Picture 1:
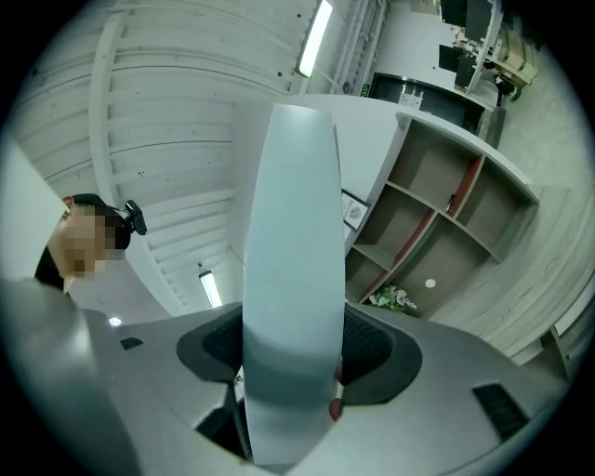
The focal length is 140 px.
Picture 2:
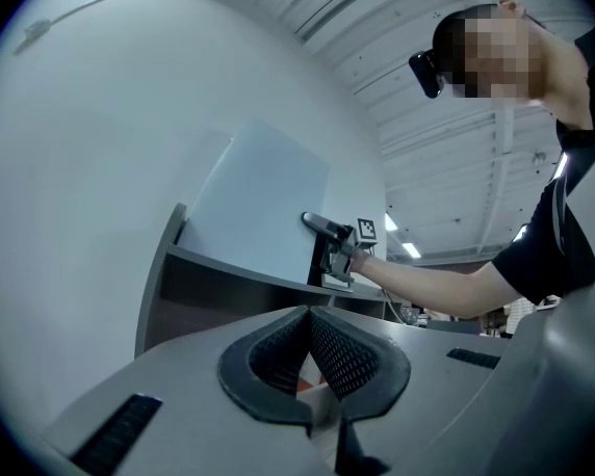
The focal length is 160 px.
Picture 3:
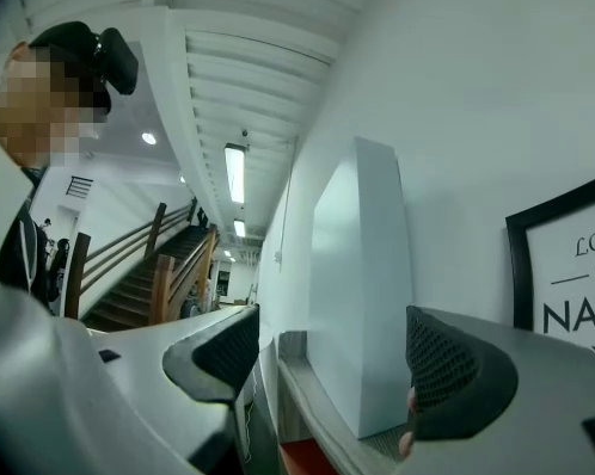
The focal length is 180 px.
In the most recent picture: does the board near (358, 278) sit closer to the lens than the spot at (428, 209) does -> yep
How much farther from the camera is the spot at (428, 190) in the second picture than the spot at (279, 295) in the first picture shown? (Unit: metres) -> 1.860 m
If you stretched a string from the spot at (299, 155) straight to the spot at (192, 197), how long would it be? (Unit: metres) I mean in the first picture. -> about 1.574 m
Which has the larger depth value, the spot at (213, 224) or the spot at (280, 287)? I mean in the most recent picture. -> the spot at (213, 224)
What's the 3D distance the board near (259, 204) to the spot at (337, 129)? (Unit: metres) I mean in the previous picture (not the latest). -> about 0.728 m
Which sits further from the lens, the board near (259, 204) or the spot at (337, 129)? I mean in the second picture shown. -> the spot at (337, 129)
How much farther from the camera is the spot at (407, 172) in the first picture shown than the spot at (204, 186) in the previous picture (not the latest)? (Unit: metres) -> 0.247 m
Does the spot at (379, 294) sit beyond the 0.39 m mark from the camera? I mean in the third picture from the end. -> yep
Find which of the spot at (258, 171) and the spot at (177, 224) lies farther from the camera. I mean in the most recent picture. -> the spot at (177, 224)
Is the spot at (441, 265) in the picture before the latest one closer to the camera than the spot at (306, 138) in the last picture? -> nope
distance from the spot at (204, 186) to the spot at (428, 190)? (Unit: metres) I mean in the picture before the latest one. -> about 2.836 m
